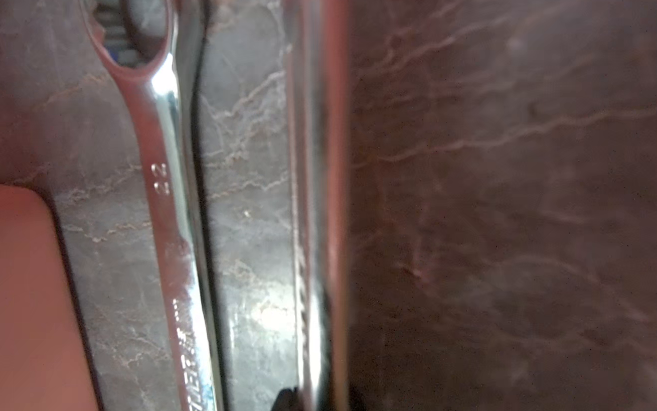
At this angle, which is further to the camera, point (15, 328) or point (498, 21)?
point (15, 328)

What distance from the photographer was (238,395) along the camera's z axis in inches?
4.47

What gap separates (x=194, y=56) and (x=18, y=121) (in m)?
0.09

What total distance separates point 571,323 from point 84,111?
0.480 ft

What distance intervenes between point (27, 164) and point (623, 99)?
0.18m

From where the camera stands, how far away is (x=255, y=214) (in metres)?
0.09

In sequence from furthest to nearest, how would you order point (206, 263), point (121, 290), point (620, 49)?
point (121, 290) → point (206, 263) → point (620, 49)

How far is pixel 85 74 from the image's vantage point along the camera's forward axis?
0.11 meters

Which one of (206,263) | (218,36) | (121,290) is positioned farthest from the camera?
(121,290)

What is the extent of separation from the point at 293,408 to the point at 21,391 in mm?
112

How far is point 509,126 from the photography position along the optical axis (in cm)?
6.5

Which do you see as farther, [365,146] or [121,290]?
[121,290]

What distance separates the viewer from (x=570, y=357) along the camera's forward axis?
0.07m

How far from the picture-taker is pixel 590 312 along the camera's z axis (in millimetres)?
68

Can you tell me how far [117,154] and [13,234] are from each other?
0.164 ft

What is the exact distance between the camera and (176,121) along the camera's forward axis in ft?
0.29

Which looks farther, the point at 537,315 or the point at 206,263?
the point at 206,263

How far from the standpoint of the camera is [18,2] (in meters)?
0.11

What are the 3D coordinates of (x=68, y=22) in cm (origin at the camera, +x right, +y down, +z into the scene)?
(-8.2, -5.3, 10.3)

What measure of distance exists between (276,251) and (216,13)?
5.8 cm

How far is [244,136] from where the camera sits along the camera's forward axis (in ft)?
0.29

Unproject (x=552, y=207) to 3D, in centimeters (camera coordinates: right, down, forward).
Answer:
(4.2, 0.0, 6.6)

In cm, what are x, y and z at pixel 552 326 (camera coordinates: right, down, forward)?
(4.6, 2.3, 7.1)
